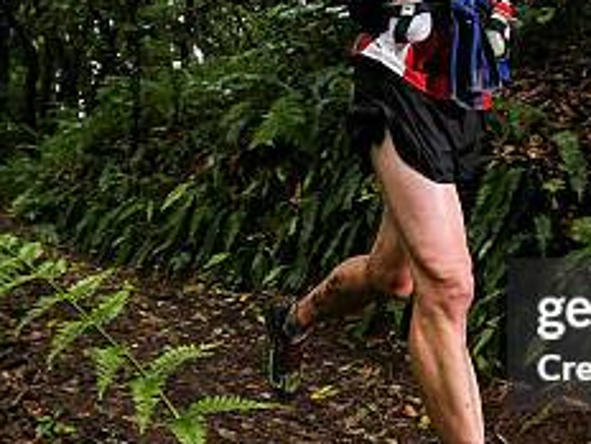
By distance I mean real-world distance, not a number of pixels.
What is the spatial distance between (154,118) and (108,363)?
5.96 metres

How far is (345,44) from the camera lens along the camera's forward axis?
6.22 metres

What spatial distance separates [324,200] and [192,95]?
2.63 m

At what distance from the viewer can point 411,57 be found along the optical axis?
245 cm

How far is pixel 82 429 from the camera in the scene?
10.5 ft

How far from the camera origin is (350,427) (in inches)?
138

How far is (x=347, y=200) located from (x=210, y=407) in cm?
286

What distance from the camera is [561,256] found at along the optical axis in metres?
3.63

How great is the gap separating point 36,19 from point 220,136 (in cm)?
585

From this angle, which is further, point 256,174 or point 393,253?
point 256,174

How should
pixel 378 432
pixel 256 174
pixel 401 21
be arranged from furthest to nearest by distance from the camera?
pixel 256 174, pixel 378 432, pixel 401 21

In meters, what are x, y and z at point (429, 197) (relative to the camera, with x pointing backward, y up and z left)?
(-2.44, 0.07, -0.40)

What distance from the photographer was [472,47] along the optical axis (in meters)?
2.42

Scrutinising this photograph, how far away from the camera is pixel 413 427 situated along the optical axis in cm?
348

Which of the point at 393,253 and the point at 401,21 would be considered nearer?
the point at 401,21

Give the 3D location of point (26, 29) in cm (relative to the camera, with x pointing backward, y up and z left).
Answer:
(-1220, 281, 385)

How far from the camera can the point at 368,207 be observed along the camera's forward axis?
15.6 feet

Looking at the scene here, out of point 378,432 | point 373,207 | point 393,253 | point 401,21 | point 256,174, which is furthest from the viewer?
point 256,174

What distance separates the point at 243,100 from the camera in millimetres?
6530

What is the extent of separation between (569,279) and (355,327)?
1.34 meters

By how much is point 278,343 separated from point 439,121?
1523 millimetres

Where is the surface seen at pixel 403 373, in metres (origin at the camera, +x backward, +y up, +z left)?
(-3.94, -0.71, -0.52)
